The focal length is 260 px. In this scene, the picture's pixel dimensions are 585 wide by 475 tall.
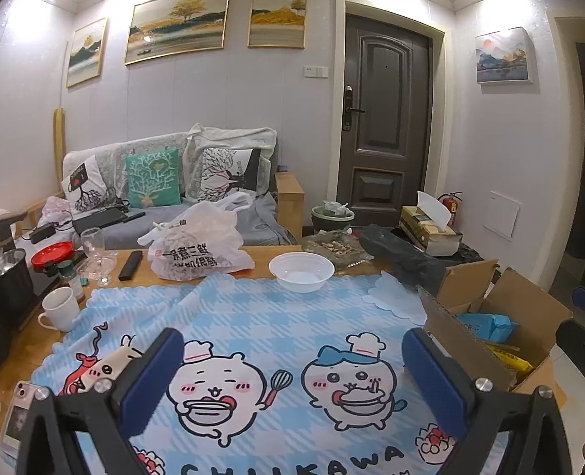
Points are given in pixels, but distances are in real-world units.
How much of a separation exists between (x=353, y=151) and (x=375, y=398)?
2.03 meters

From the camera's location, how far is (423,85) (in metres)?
1.84

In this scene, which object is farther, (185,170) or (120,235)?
(185,170)

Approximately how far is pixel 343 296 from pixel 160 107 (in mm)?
1830

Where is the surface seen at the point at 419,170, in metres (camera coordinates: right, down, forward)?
(1.177, -0.644, 2.155)

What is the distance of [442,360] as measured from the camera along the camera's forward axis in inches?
3.00

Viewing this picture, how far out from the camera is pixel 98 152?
1485 mm

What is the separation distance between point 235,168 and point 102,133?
3.975 feet

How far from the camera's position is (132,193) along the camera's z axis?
1476 mm

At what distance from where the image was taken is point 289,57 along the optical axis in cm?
152.7

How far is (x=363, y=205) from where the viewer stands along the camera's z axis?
7.294 ft

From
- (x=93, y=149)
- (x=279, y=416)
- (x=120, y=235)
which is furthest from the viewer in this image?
(x=93, y=149)

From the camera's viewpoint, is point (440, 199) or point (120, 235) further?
point (440, 199)

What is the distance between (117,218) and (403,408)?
5.336ft

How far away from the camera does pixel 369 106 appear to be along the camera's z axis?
6.259 ft

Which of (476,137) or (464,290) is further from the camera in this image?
(476,137)

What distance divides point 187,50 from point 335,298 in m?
1.93

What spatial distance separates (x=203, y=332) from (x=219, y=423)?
182 millimetres

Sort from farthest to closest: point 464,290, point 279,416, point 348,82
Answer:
point 348,82 → point 464,290 → point 279,416

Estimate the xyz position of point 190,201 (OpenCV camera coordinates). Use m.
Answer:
(-0.656, -0.236, 1.570)

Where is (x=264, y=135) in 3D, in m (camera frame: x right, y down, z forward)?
(-0.183, -0.684, 1.625)

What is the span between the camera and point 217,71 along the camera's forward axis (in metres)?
1.51

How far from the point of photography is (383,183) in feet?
7.15
